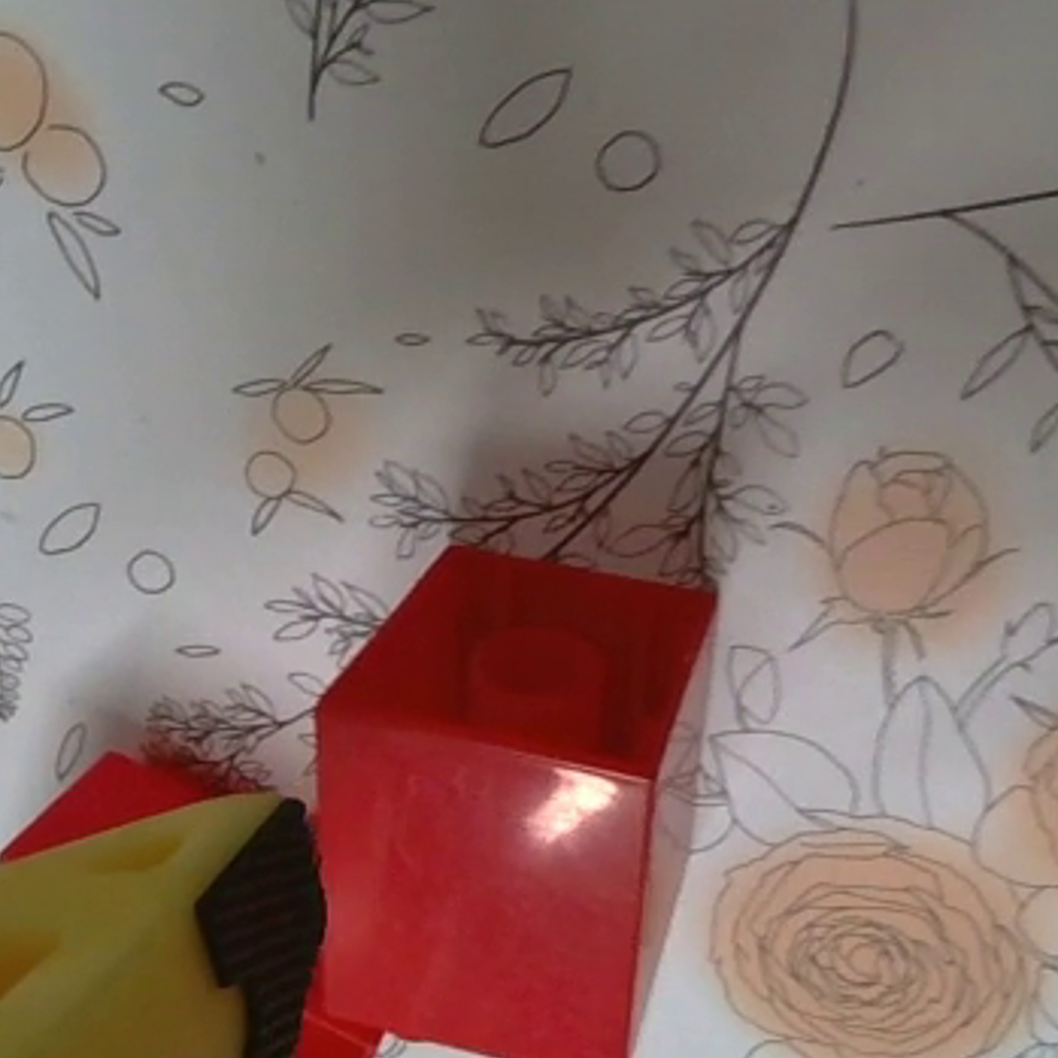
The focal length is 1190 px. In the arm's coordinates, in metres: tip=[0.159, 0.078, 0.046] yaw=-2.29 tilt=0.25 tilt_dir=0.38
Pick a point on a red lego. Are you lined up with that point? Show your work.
Red lego: at (492, 738)
Where the gripper would land: (787, 612)
Gap right in the image ~ -0.020 m
Gap up in the image ~ 0.003 m
Image right, in the arm's axes = (cos(yaw), sin(yaw)) = (cos(-2.29), sin(-2.29)) = (-0.659, -0.752)
Image up, in the arm's axes = (-sin(yaw), cos(yaw)) = (0.752, -0.659)
Move = gap right * image right + gap up * image up = -0.020 * (-0.659, -0.752) + 0.003 * (0.752, -0.659) = (0.015, 0.013) m
New position = tip + move = (0.159, 0.078) + (0.015, 0.013) = (0.174, 0.091) m
Distance to move = sqrt(0.015**2 + 0.013**2) = 0.01985 m
Lined up (within 0.02 m)? 0.01985 < 0.02, so yes
